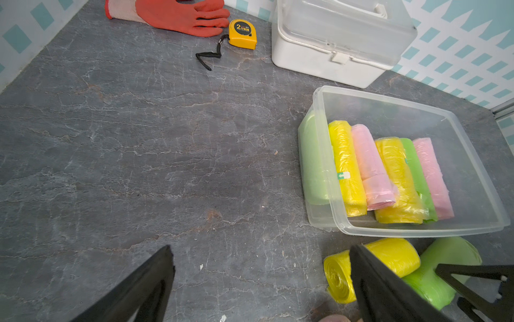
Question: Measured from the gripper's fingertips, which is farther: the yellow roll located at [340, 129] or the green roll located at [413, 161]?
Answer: The green roll.

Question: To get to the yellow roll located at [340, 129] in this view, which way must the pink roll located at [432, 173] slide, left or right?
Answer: Left.

